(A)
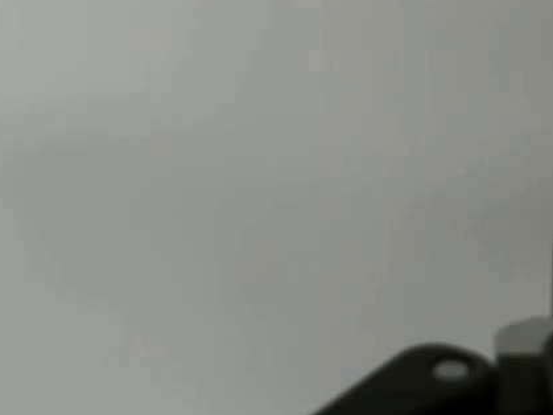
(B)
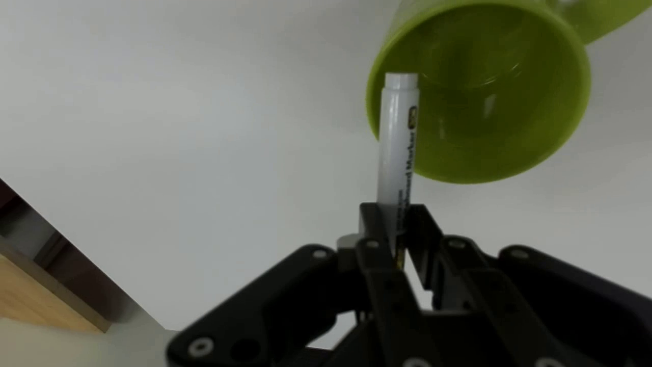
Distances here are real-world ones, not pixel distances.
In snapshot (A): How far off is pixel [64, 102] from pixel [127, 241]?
2.4 in
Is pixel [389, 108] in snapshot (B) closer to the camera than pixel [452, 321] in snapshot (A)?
Yes
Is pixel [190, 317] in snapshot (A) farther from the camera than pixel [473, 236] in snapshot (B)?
Yes
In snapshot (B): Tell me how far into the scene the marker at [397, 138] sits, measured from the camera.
5.9 in
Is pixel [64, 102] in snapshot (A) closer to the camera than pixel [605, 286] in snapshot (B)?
No
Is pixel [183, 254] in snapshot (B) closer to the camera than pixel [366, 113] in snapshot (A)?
No
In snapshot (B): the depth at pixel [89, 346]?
45.2 in
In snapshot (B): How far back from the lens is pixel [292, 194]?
14.5 in
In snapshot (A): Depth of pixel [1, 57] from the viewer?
15.3 in
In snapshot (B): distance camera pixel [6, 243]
36.7 in
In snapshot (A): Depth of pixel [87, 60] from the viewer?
14.9 in
